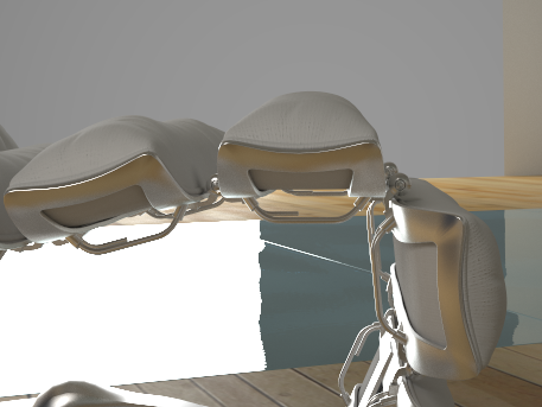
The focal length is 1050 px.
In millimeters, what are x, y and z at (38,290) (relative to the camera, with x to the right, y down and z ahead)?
(-525, 193, 2431)

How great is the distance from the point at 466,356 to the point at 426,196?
0.23 metres

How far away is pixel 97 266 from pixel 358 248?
2.62ft

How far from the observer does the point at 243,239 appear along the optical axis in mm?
3472

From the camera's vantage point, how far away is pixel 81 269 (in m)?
2.76

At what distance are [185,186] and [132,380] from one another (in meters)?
0.76

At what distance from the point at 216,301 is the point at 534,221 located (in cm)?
210

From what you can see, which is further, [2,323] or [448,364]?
[2,323]

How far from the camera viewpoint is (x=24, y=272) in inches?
108

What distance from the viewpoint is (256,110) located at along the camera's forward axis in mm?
825

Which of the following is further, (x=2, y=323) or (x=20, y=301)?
(x=20, y=301)

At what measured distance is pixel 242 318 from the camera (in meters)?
2.04

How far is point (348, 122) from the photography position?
31.4 inches

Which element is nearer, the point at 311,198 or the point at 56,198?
the point at 56,198

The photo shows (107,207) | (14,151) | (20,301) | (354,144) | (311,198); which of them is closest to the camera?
(354,144)

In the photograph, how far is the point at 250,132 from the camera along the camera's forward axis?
798 mm

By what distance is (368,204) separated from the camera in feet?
16.2

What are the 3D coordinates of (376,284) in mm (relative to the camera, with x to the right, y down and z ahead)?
(89, 67, 890)

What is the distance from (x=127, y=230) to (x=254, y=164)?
304 cm

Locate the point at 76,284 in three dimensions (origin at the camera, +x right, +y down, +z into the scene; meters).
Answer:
(-0.45, 0.19, 2.51)

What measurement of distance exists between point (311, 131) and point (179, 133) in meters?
0.22

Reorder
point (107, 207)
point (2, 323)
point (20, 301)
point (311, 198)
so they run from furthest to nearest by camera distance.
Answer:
point (311, 198)
point (20, 301)
point (2, 323)
point (107, 207)

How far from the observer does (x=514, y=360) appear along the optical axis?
1658 millimetres
